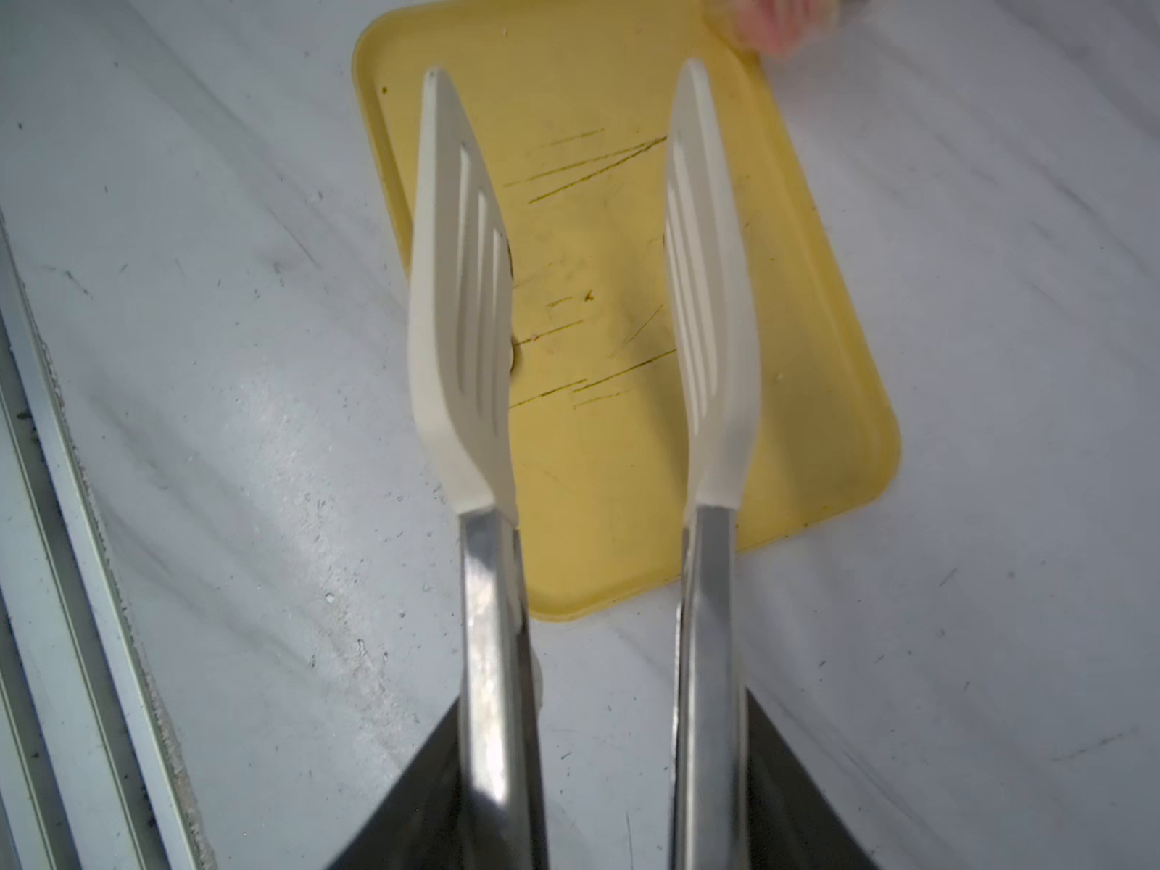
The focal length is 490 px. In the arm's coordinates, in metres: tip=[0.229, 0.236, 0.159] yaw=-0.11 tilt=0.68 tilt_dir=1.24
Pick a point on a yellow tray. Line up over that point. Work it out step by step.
Yellow tray: at (562, 70)
Where the gripper would land: (606, 712)
Gap right in the image ≈ -0.004 m
Gap up in the image ≈ 0.273 m
Image right, in the arm's axes = (cos(yaw), sin(yaw)) = (cos(-0.11), sin(-0.11)) = (0.994, -0.110)
Image up, in the arm's axes = (-sin(yaw), cos(yaw)) = (0.110, 0.994)
Move = gap right × image right + gap up × image up = -0.004 × (0.994, -0.110) + 0.273 × (0.110, 0.994) = (0.026, 0.272) m
Target = tip + move = (0.229, 0.236) + (0.026, 0.272) = (0.255, 0.508) m
Length of the move = √(0.026² + 0.272²) = 0.273 m
Lined up before moving (within 0.02 m)? 0.273 ≥ 0.02, so no
